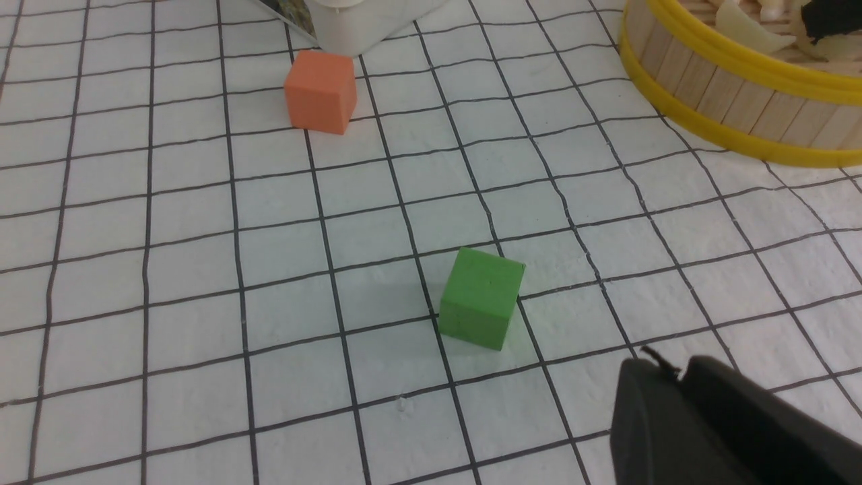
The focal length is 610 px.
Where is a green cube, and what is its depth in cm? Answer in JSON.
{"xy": [480, 294], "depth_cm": 28.9}
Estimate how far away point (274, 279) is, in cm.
32.9
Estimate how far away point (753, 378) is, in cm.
30.5
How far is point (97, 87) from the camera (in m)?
0.41
